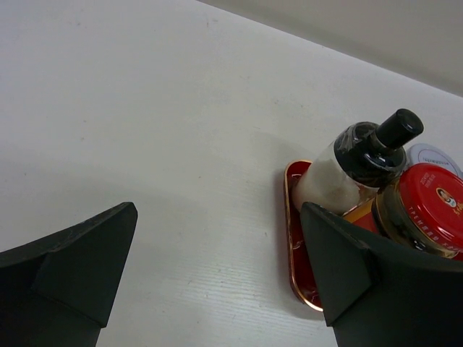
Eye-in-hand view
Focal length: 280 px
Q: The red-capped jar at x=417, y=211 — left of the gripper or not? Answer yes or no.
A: no
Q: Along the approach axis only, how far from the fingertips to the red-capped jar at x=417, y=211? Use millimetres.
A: About 15 mm along the axis.
